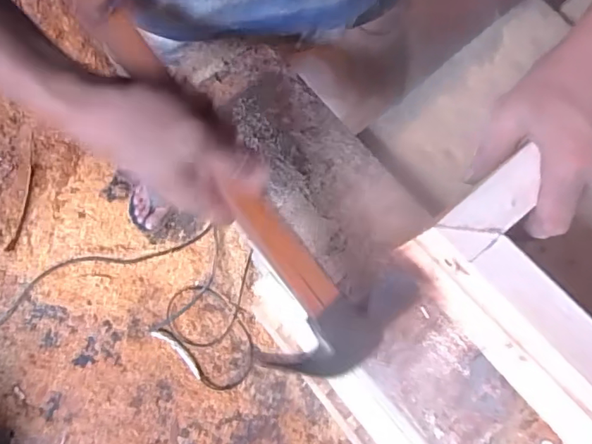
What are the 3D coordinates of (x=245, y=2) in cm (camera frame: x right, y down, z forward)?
(-3.8, -15.6, 35.7)

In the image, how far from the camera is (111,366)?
1.140 meters

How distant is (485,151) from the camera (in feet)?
1.311

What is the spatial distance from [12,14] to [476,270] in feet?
1.063

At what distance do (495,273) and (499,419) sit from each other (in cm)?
13.0

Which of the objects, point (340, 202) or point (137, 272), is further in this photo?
point (137, 272)

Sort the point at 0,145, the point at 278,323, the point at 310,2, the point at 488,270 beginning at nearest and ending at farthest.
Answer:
the point at 488,270 → the point at 310,2 → the point at 278,323 → the point at 0,145

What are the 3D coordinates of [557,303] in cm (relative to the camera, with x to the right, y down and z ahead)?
(15.1, 4.8, 34.5)

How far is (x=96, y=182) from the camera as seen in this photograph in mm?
1228

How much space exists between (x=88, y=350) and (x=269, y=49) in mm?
937

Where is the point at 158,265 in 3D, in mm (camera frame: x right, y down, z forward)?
(-337, 104, 1201)

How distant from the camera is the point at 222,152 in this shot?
1.022ft

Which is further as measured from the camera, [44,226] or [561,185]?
[44,226]

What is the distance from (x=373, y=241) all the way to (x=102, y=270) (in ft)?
3.033

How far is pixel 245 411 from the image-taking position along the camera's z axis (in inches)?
45.87

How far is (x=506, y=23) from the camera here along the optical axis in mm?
525

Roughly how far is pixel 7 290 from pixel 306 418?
2.485ft

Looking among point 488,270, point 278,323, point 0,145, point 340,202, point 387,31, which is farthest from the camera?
point 0,145

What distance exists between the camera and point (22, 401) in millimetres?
1096

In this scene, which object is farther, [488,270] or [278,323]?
[278,323]

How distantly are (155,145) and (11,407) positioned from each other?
1094mm

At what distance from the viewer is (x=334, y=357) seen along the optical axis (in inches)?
14.40

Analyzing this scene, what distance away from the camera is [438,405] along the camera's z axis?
40.4 centimetres
